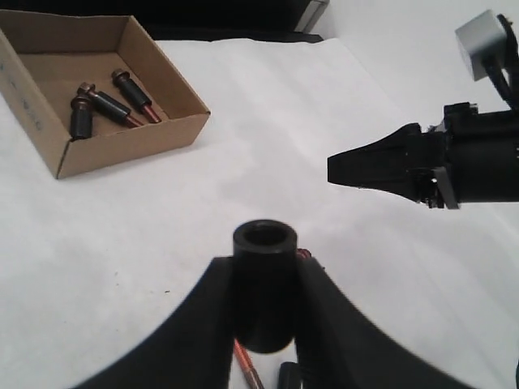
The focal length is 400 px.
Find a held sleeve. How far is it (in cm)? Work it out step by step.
Pixel: (264, 296)
Opposite edges: (266, 220), (266, 352)
Span in the image = 352 − 220 = 132 px
True span ≈ 3.6 cm
Depth = focal length × true span / span in the image = 400 × 3.6 / 132 = 10.9 cm
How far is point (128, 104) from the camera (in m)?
0.425
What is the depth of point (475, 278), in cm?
56.8
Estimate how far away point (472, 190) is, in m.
0.237
